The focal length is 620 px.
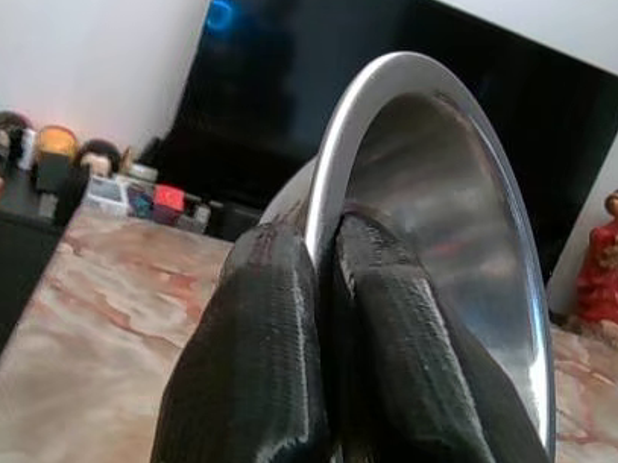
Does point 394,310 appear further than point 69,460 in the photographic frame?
No

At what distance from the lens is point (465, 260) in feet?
0.66

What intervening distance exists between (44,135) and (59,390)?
1126 mm

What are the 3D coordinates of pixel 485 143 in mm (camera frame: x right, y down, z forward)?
(53, -27, 189)

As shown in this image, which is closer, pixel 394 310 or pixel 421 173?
pixel 394 310

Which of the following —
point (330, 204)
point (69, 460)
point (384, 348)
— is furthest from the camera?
point (69, 460)

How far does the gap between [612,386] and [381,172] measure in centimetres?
80.4

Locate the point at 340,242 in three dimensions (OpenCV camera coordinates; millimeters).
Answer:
(4, 2, 91)

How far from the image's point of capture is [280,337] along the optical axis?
0.07 m

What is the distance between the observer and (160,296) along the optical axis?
60.1cm

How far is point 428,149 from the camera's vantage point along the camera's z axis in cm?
18.3

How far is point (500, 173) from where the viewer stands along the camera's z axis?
0.20 metres

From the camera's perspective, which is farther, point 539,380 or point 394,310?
point 539,380

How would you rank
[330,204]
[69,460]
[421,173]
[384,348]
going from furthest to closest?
[69,460] > [421,173] > [330,204] > [384,348]

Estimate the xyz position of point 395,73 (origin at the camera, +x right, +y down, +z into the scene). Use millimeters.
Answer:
(18, -33, 129)

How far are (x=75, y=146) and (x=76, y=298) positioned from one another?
3.266ft

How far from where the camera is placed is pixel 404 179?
0.613 ft

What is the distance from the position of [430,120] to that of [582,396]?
2.314 feet

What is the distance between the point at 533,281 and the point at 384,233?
12.5 cm

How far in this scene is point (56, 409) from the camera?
383mm

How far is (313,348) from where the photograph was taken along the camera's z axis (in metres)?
0.07

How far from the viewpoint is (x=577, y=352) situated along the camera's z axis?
0.95 m

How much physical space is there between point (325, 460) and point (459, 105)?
0.439ft
